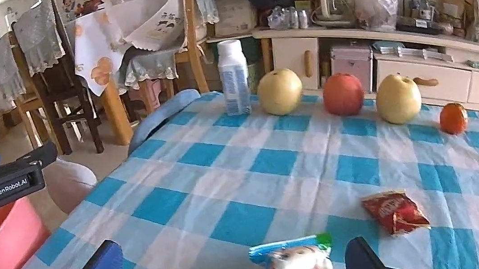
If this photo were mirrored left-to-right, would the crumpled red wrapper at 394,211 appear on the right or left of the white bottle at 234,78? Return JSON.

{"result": "left"}

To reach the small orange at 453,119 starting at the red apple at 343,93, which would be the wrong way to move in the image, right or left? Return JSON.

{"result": "left"}

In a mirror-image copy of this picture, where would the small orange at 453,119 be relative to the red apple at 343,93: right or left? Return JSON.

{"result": "left"}

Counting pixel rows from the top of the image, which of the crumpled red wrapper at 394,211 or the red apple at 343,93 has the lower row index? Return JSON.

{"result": "the red apple"}

